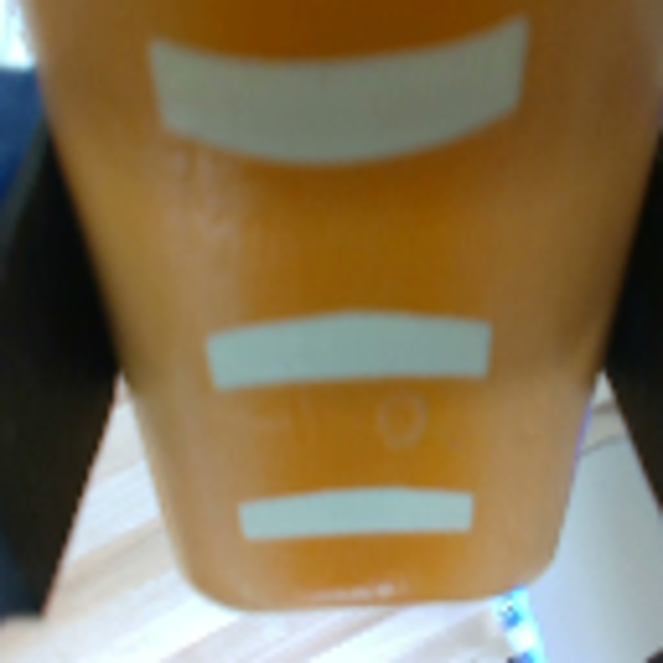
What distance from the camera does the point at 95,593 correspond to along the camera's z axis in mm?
415

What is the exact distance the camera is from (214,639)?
1.422 ft

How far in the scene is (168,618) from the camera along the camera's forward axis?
0.425 metres

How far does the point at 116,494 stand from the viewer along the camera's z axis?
39.8 centimetres

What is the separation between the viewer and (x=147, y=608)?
42.3 centimetres

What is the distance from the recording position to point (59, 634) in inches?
16.58

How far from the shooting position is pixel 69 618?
0.418 m
